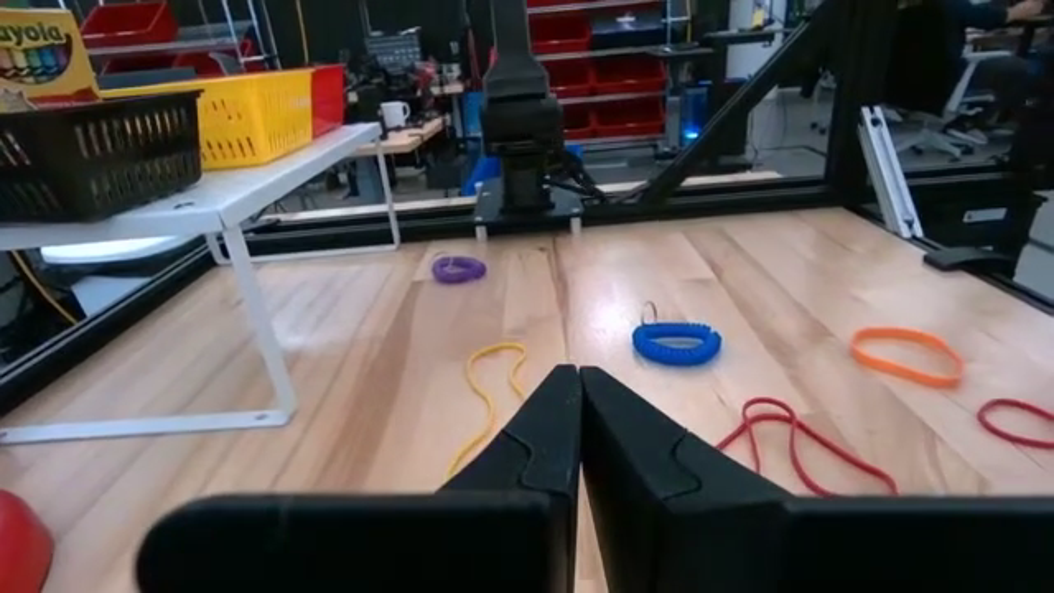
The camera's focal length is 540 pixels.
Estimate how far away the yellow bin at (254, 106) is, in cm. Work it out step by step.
Actual size ≈ 5.8 cm
Edge pixels: (205, 80), (215, 168)
Apparent size = √((215 - 205)² + (168 - 80)²) = 89 px
Distance from the camera = focal length · actual size / apparent size = 540 · 5.8 / 89 = 35.2 cm
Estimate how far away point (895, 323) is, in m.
0.372
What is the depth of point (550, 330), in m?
0.405
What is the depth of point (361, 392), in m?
0.351
